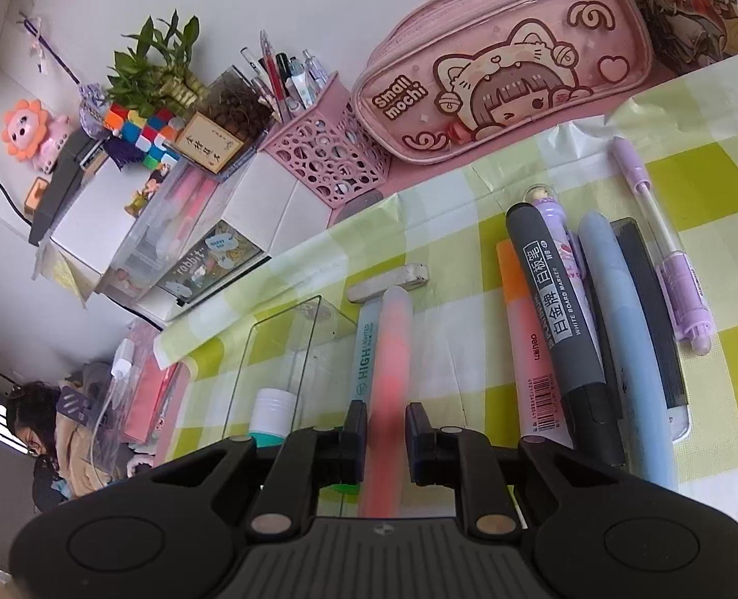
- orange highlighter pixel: 522,319
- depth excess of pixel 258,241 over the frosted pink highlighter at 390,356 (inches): 5.4
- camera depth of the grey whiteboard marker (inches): 5.1
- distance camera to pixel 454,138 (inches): 10.3
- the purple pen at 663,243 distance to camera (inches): 5.2
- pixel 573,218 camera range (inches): 7.1
